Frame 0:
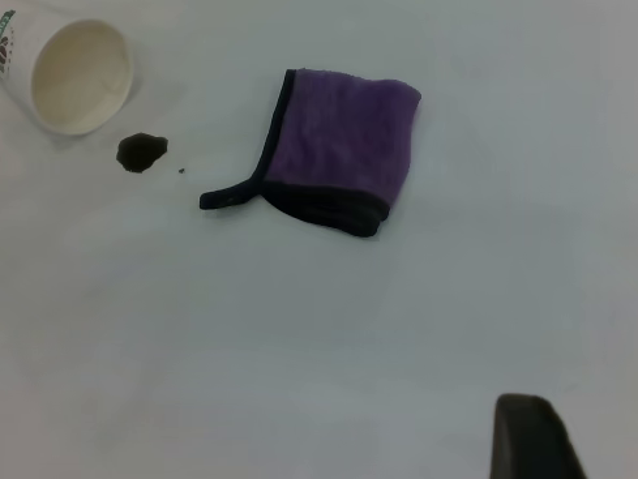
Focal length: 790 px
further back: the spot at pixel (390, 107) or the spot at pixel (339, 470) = the spot at pixel (390, 107)
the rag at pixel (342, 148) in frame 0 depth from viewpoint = 57.9 cm
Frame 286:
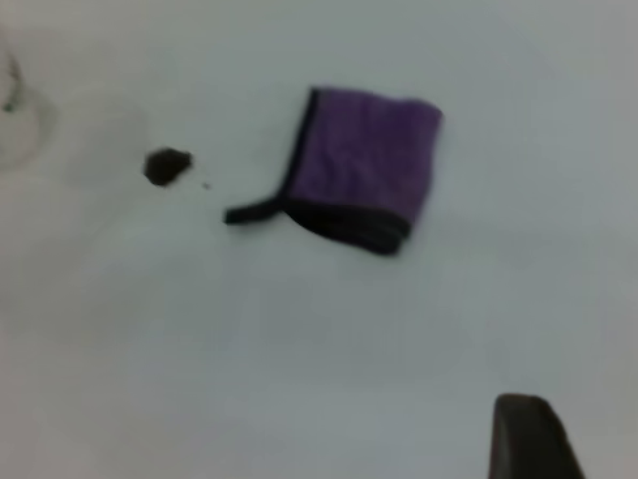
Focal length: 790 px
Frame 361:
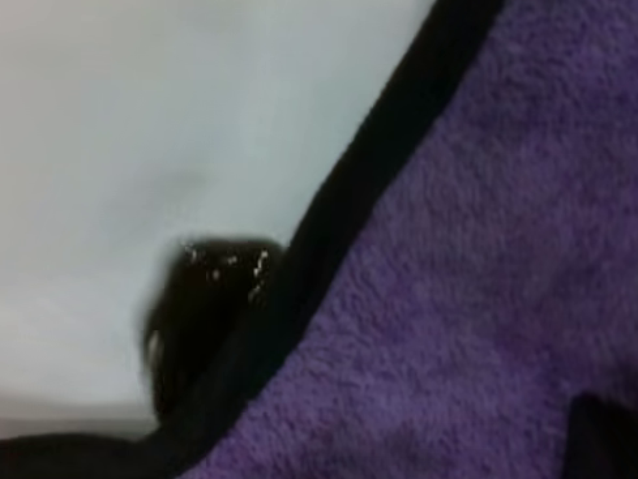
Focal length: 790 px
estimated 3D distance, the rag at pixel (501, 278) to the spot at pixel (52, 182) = 7.8 cm
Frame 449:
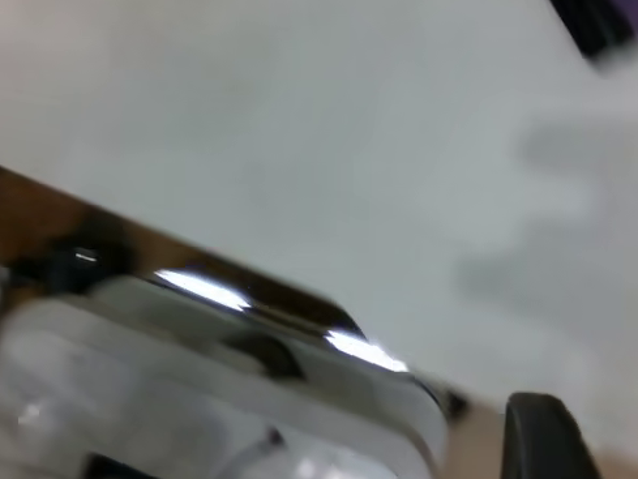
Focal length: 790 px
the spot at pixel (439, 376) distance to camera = 49.9 cm
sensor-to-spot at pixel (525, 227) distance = 47.9 cm
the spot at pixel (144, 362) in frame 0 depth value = 52.5 cm
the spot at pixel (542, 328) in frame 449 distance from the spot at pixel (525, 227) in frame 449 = 6.2 cm
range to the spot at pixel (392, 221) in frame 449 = 49.6 cm
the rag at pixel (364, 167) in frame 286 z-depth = 58.5 cm
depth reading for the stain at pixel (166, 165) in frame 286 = 62.2 cm
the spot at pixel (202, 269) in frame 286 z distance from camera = 57.0 cm
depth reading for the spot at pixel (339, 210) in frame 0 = 56.5 cm
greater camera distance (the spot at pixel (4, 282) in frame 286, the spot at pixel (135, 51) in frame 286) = the spot at pixel (135, 51) in frame 286
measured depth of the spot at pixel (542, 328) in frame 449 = 48.3 cm
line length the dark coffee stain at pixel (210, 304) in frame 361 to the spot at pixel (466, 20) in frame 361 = 6.3 cm
